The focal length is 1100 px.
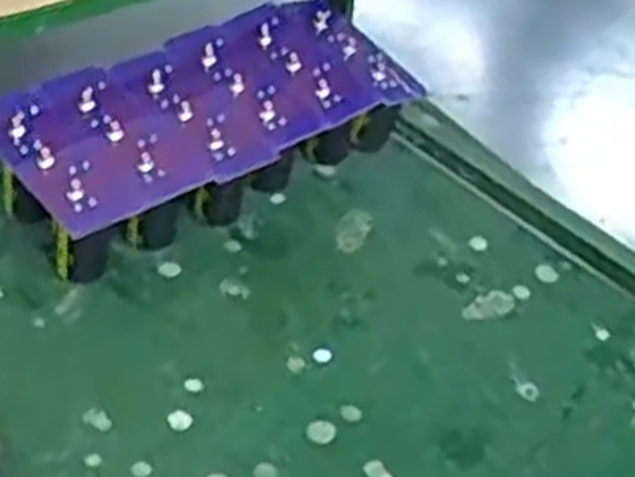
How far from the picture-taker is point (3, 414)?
0.62 metres

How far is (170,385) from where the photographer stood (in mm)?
654

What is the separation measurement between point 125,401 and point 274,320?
0.11m

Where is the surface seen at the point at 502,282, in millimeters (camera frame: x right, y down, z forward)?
(129, 31, 765)

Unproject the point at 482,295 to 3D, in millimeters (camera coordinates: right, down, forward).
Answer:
(113, 39, 757)

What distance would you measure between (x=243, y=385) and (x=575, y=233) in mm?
278

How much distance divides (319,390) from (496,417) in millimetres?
106

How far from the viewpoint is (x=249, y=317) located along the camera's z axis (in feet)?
2.30

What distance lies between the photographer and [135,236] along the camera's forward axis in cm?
74.1

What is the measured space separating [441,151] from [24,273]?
338 millimetres

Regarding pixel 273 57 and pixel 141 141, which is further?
pixel 273 57

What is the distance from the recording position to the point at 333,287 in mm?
745

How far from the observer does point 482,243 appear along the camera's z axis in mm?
793

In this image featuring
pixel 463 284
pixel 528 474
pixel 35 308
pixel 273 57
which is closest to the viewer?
pixel 528 474

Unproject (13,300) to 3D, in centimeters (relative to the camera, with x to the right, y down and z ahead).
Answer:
(-19.0, 3.8, 69.5)

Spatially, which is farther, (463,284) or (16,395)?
(463,284)

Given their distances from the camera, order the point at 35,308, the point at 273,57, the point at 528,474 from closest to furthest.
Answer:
the point at 528,474 → the point at 35,308 → the point at 273,57

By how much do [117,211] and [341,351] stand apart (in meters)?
0.17

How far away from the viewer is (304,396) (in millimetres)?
659

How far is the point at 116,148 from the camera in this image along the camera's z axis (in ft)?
2.42

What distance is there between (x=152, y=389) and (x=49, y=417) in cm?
6.0

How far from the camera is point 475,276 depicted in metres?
0.77
